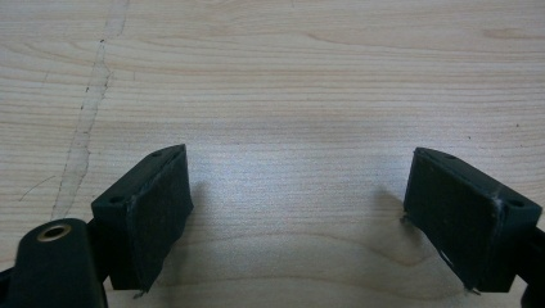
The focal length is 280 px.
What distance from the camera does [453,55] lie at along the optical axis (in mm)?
177

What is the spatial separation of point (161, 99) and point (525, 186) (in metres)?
0.20

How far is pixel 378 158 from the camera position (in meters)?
0.15

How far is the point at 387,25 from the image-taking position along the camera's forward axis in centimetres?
18.7

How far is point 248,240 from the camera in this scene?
0.436 ft

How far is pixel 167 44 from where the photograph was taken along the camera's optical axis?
177mm

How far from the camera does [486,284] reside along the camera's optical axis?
75 millimetres

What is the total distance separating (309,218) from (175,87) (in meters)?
0.11

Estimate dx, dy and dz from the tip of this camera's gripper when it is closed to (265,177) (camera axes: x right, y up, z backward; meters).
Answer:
(-0.013, -0.005, -0.031)

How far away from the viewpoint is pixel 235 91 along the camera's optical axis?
164 millimetres

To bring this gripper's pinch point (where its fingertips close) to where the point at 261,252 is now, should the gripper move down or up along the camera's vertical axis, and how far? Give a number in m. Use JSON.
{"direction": "down", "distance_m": 0.039}

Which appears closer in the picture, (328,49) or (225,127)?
(225,127)

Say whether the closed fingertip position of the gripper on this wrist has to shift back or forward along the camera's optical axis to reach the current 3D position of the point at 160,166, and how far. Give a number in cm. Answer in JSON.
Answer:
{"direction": "back", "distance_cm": 3.0}

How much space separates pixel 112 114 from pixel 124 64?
3.6 centimetres

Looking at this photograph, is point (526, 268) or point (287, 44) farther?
point (287, 44)

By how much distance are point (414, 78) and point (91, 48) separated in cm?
20.2

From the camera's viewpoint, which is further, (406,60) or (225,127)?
(406,60)

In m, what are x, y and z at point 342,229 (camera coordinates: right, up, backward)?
(0.034, -0.036, -0.135)

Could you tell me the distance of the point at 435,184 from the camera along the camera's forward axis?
0.09 m

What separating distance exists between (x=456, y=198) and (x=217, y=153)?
0.355 ft

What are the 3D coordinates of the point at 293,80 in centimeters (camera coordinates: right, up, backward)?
(1.3, 4.4, -16.7)

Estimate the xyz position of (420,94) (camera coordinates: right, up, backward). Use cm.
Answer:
(8.8, 3.6, -16.5)

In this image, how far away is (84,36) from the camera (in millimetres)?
179

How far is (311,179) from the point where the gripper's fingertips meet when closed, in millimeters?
33

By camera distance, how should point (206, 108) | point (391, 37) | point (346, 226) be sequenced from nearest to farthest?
point (346, 226), point (206, 108), point (391, 37)

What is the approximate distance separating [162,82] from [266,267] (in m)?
0.12

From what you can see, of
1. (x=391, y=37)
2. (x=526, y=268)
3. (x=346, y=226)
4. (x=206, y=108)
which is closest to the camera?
(x=526, y=268)
